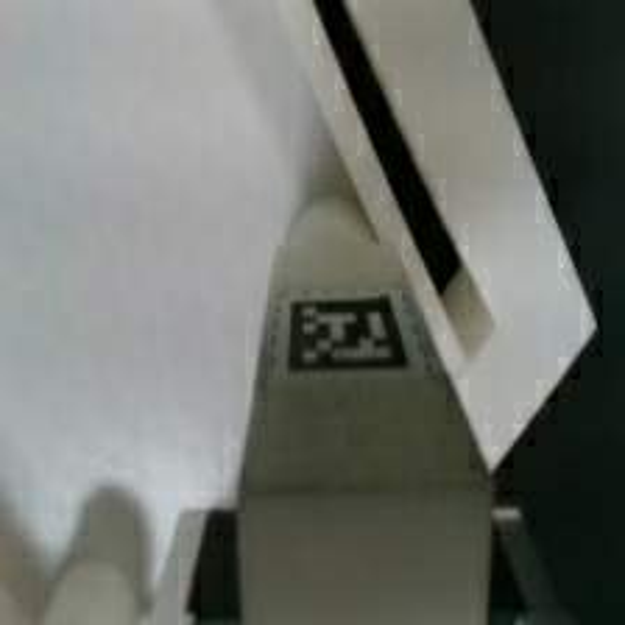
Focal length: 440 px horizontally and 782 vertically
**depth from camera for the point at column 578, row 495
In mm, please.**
Maybe 158 mm.

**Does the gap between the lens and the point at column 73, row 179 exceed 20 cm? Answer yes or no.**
No.

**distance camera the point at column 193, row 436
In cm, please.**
Around 14 cm.

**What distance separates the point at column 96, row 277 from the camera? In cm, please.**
13 cm or so.

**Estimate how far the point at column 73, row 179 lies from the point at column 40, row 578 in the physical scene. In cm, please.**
~8 cm

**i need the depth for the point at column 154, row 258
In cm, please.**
The camera is 13 cm from the point at column 154, row 258.

